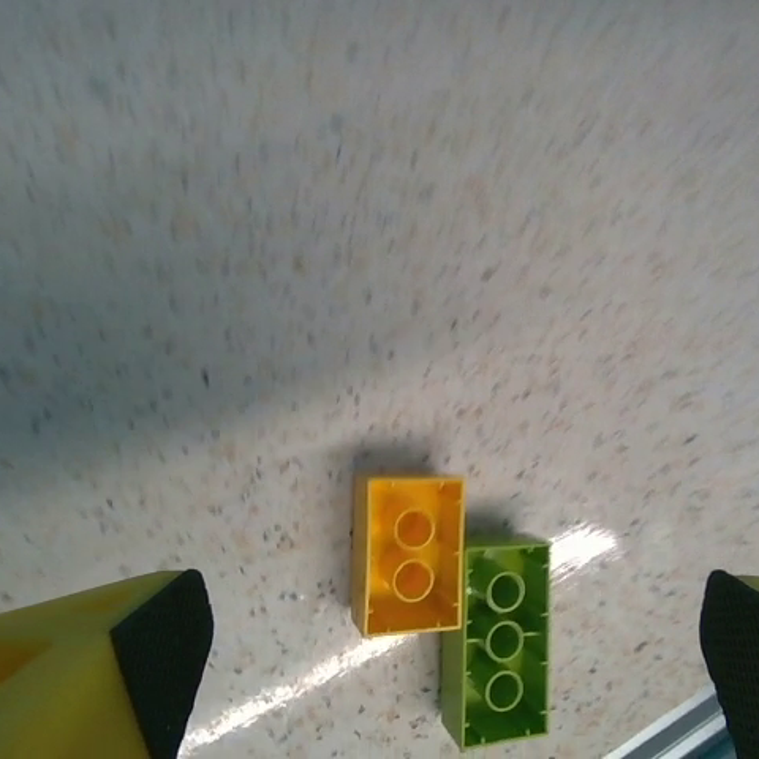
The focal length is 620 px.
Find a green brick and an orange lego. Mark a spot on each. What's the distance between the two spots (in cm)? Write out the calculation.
Green brick: at (495, 660), depth ≈ 19.8 cm
Orange lego: at (407, 517), depth ≈ 19.5 cm
Difference across the image ≈ 5.5 cm
Depth difference = 19.8 - 19.5 = 0.3 cm
Straight-line distance = √(difference across the image² + depth difference²) = √(5.5² + 0.3²) = 5.5 cm
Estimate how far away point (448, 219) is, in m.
0.22
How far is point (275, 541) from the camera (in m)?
0.20
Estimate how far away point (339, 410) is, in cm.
20.7
